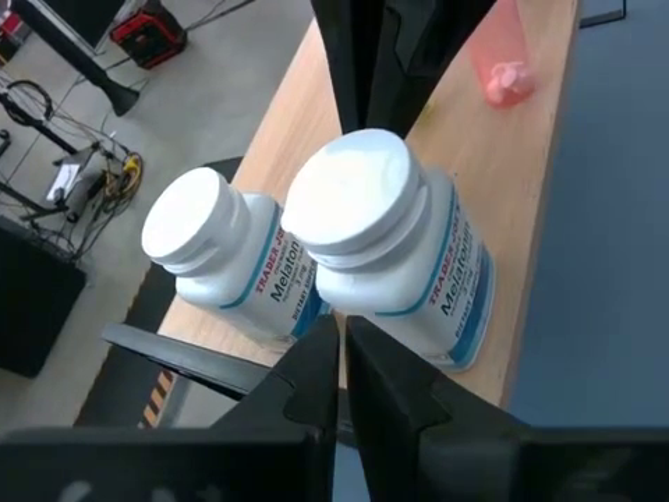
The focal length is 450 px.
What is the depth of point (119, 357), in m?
1.899
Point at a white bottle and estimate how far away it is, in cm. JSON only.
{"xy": [375, 216], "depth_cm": 11.0}
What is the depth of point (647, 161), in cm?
31.1
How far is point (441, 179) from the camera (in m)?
0.132
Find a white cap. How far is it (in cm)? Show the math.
Location: (357, 181)
Edges: (301, 242), (403, 140)
Apparent size = sqrt((403 - 301)**2 + (242 - 140)**2) = 144 px
Physical size ~ 3.7 cm
Depth = focal length * physical size / apparent size = 450 * 3.7 / 144 = 11.6 cm
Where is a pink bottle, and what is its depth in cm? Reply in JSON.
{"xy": [496, 43], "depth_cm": 19.2}
